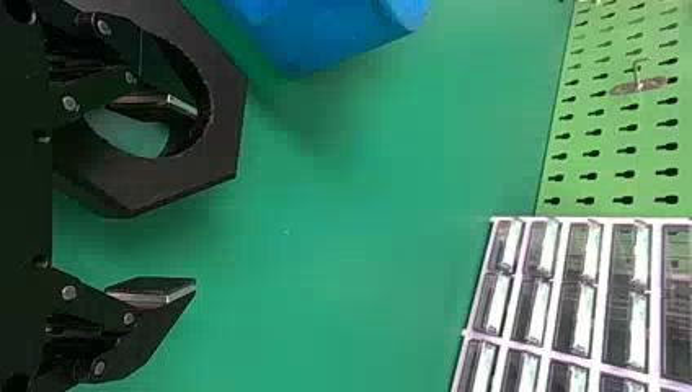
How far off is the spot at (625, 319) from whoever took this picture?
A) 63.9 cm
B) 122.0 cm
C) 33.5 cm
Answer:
C)
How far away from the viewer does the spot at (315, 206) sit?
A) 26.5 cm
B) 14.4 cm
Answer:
A)
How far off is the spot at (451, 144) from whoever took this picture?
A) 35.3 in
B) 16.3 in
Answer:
B)
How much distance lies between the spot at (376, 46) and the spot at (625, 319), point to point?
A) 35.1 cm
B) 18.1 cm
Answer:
A)
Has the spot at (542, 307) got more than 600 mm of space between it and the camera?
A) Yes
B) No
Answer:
B)
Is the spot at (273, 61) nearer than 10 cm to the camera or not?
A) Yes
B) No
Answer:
B)
